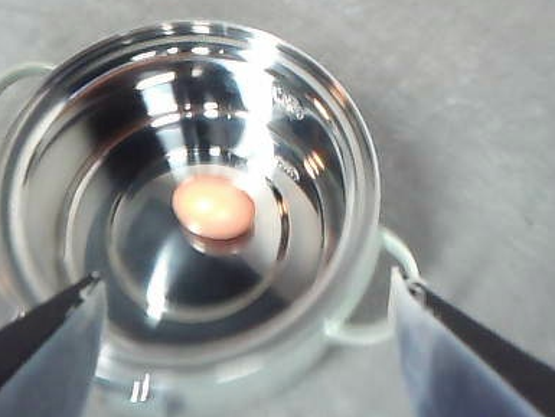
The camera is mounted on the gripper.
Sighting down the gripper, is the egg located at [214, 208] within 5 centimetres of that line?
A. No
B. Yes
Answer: A.
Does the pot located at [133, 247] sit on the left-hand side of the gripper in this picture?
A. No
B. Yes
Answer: B.
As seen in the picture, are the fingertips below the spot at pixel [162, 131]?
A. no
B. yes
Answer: B.
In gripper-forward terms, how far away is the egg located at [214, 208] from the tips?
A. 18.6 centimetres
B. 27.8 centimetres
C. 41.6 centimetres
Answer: B.
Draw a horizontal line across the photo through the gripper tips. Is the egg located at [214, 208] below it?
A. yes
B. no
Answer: B.
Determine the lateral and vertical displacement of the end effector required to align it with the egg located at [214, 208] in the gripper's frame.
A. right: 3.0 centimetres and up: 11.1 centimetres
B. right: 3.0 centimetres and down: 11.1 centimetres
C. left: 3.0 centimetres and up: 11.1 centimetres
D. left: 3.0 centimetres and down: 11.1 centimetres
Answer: D.
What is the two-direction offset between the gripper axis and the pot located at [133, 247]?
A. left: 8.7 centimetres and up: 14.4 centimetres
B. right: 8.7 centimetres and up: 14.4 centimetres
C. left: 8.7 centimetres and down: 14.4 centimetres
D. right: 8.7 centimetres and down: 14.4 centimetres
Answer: C.
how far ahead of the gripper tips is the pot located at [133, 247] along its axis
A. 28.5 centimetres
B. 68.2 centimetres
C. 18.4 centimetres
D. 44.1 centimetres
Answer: A.
